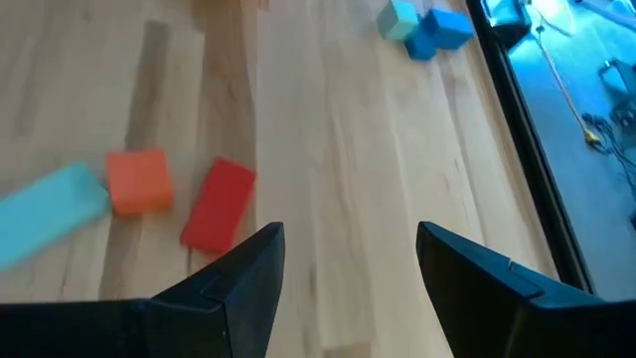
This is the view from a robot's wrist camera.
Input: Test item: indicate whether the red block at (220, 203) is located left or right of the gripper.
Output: The red block at (220, 203)? left.
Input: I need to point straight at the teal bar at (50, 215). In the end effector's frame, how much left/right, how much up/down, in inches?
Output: The in-plane displacement from the gripper axis to the teal bar at (50, 215) amounts to 6.2 inches to the left and 0.8 inches down.
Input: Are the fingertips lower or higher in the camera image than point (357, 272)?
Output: The fingertips are higher in the camera image.
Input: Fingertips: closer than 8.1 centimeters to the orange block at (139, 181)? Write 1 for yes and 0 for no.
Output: 0
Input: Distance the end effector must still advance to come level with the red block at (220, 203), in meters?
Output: Approx. 0.094 meters.
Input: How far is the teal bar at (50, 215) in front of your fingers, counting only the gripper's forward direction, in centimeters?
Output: 5.6 centimeters from the fingertips.
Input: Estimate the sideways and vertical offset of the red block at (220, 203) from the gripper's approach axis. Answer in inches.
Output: Shift 3.1 inches to the left and 1.2 inches down.
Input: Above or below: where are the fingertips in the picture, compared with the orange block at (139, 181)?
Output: In the picture, the fingertips are below the orange block at (139, 181).
